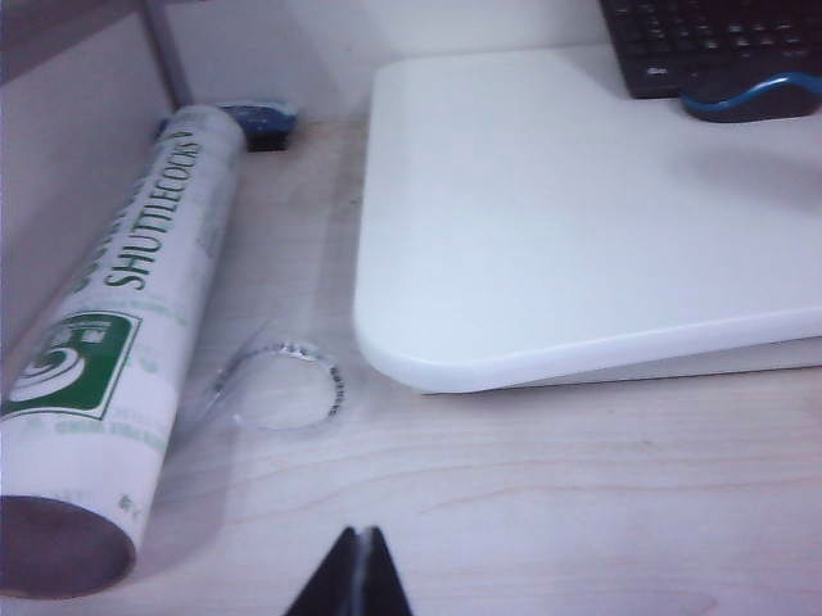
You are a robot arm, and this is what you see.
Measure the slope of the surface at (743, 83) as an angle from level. 5°
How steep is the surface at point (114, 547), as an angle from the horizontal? 80°
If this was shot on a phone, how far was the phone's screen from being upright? 38°
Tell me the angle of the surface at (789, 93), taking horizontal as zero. 83°
